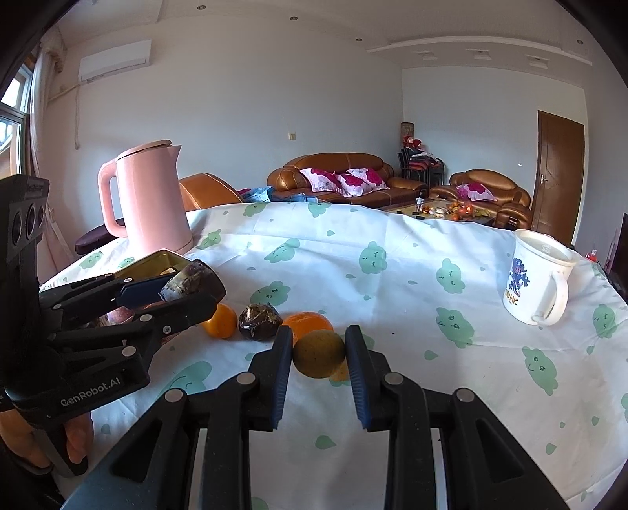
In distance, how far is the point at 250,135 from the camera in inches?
92.93

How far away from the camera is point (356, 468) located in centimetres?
11.4

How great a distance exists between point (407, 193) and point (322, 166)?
1157mm

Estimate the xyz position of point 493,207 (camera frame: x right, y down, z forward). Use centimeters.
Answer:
(223.4, -79.5, 236.7)

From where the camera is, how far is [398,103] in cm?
357.1

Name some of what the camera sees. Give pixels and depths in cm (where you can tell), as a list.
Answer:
- white tablecloth (393, 290): 29.1 cm
- white mug (536, 283)
- pink kettle (147, 200): 34.1 cm
- small brownish round fruit (319, 354): 11.0 cm

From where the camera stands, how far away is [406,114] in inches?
145.46

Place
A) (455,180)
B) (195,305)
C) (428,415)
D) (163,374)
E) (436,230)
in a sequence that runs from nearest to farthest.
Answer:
(428,415)
(195,305)
(163,374)
(436,230)
(455,180)

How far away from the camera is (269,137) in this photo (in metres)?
2.51

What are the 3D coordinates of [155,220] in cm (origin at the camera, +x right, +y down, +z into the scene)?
(-29.5, -9.1, 36.2)

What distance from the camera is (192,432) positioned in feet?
0.19

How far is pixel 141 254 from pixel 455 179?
4.03 m

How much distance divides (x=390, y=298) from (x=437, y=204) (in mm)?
2118

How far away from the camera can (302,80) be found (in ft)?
7.92

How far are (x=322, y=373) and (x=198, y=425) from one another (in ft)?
0.22

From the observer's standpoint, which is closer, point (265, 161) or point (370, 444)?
point (370, 444)

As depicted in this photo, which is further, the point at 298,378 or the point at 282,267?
the point at 282,267

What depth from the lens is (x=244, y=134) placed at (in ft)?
7.59
